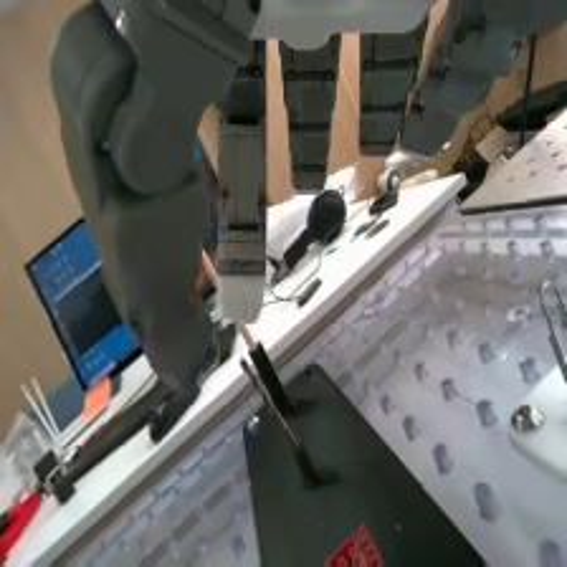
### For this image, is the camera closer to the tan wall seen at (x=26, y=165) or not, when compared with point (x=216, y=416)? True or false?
false

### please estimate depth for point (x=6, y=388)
2.43m

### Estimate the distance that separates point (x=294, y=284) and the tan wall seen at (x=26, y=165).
2.47m

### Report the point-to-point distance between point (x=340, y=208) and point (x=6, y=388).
2.71m

